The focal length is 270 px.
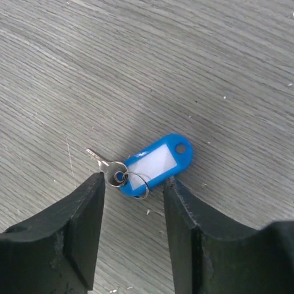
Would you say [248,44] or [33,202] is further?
[33,202]

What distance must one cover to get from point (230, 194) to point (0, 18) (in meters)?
0.19

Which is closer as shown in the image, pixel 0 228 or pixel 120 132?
pixel 120 132

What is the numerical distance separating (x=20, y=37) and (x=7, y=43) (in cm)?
1.1

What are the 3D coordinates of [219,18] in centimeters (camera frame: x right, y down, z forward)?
(4.0, -7.0, 14.6)

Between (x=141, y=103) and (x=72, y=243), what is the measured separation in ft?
0.33

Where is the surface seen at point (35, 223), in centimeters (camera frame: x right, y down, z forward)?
(-3.5, 2.4, 8.1)

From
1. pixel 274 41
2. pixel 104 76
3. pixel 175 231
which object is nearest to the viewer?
pixel 175 231

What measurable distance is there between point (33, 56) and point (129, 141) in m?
0.09

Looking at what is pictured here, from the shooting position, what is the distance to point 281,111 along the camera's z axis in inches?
5.54

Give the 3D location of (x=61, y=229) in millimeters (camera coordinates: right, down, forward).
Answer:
(-24, 23, 74)

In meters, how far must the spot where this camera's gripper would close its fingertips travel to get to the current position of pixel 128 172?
0.006

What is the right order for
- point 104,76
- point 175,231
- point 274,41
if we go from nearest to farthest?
point 175,231 < point 274,41 < point 104,76

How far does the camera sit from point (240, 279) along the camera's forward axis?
0.150ft

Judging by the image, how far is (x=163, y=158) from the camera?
0.477 ft

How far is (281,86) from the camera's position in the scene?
0.14 metres

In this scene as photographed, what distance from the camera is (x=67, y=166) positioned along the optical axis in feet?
0.55

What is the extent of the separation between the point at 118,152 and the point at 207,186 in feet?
0.18

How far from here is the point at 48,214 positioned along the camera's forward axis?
3.50 inches

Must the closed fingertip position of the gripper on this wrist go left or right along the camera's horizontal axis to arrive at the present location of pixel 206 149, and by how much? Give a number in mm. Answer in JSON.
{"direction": "right", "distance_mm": 41}

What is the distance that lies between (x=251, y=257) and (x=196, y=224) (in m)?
0.04

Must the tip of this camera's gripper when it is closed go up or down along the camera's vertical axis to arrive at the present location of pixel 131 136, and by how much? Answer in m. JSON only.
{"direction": "up", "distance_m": 0.026}

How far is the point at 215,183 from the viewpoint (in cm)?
14.9

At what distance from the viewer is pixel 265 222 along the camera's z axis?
0.14 metres

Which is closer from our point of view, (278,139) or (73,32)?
(278,139)

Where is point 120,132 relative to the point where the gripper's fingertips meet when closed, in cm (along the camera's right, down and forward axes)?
(-0.8, -2.9, 1.1)

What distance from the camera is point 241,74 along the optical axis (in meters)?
0.14
